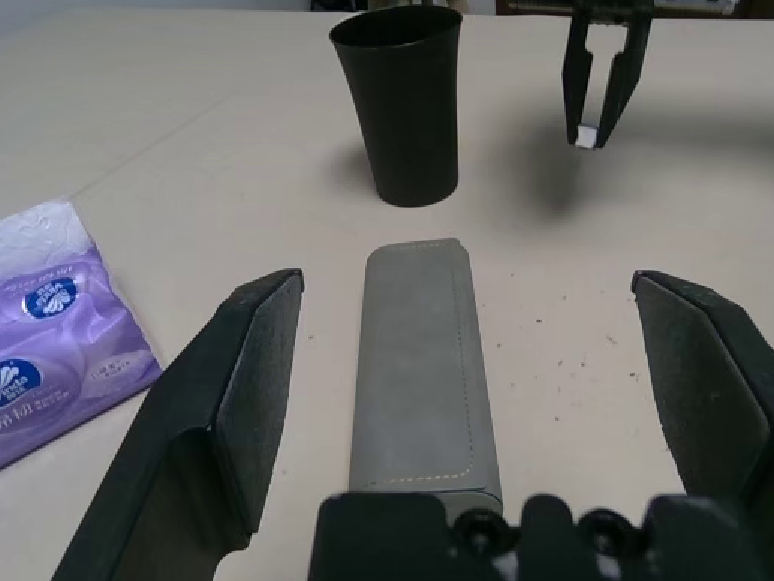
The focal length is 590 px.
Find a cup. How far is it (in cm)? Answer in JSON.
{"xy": [398, 51], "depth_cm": 32.7}
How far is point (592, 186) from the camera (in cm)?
40.2
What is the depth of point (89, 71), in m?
0.765
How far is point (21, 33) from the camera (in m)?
1.000
